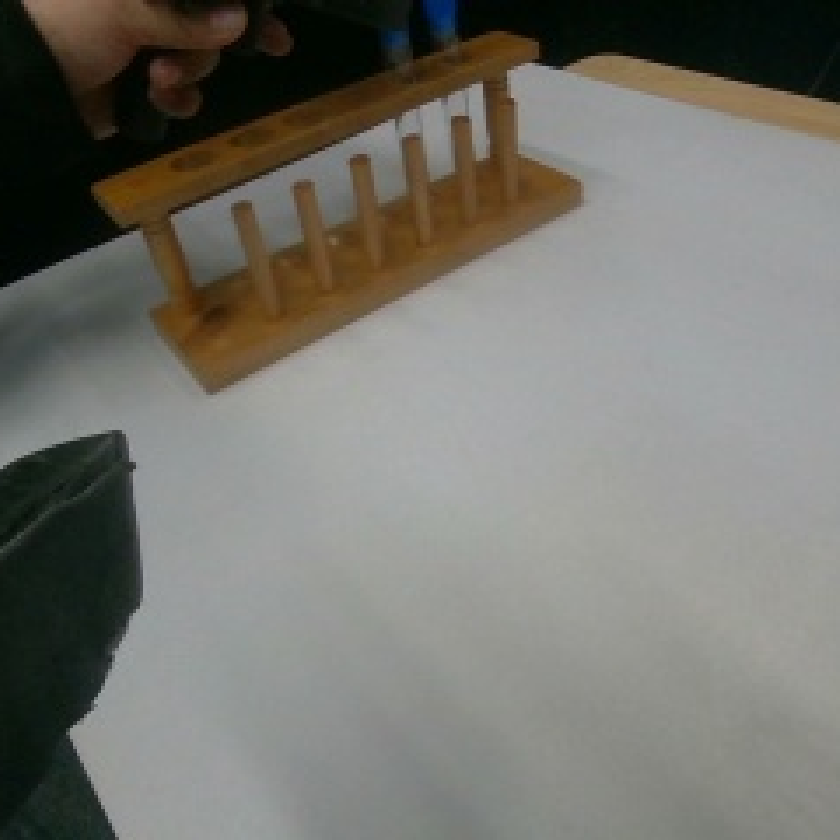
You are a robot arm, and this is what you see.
Question: Need to know how long the wooden tube rack at (236, 323) is before moving on. In millimetres, please. No need to be exact. Just the number.
Answer: 206

Question: How far back from the lens is the wooden tube rack at (236, 323)? In millimetres, please. No need to be exact. Just the number.
Answer: 369

Question: teleop here, will the wooden tube rack at (236, 323) fit between the pads at 200 mm open? (yes/no)
Answer: yes

